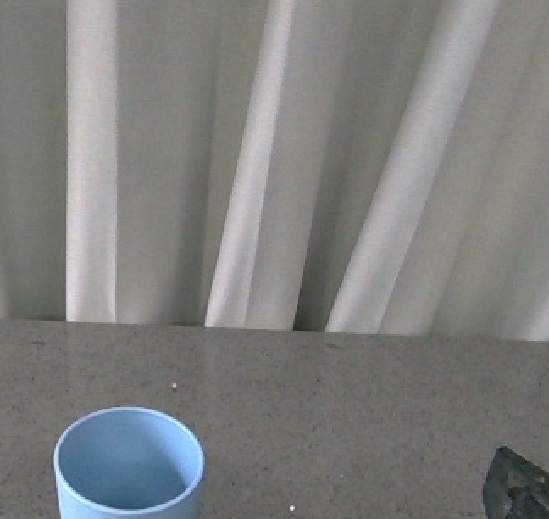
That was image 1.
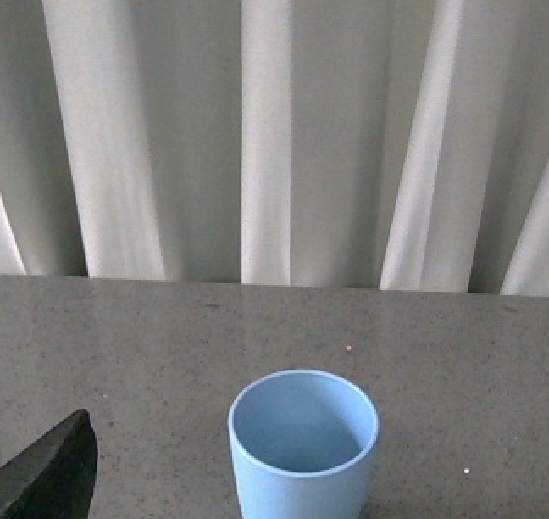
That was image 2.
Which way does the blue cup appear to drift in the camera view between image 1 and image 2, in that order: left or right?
right
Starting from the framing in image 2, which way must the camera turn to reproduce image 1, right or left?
right
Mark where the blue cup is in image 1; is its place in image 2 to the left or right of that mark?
right
